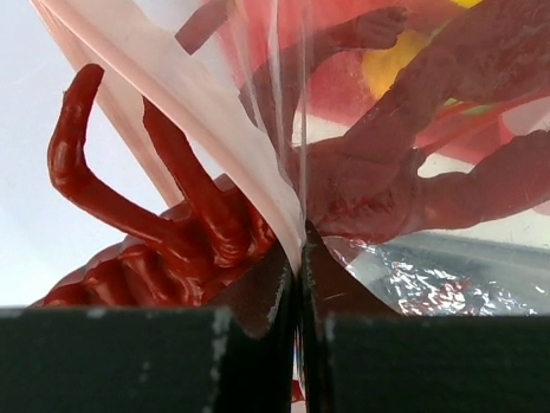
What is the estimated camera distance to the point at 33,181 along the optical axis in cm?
74.9

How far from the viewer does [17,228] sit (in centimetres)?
74.5

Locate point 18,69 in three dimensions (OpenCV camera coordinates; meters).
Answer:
(-0.401, -0.215, 0.732)

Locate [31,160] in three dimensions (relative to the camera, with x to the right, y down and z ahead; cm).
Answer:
(-38.5, -7.4, 74.6)

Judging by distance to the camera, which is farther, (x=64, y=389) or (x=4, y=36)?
(x=4, y=36)

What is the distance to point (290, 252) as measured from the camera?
0.396ft

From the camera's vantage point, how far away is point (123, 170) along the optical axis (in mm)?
817

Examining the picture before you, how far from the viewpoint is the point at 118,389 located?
33mm

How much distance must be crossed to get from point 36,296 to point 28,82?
13.37 inches

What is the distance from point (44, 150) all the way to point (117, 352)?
0.808 metres

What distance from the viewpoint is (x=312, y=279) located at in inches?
3.95

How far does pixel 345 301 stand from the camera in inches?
3.49

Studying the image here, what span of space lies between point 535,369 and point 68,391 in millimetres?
33

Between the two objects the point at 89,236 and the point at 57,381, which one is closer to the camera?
the point at 57,381

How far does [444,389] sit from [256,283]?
7.1 centimetres

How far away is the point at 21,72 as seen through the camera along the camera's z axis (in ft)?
2.410

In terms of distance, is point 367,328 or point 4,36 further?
point 4,36

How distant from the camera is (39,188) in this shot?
2.470ft

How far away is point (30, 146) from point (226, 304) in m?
0.766

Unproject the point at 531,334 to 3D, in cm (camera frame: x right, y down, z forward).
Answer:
(1.9, 0.9, 3.3)

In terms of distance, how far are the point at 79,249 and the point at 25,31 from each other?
1.166 feet
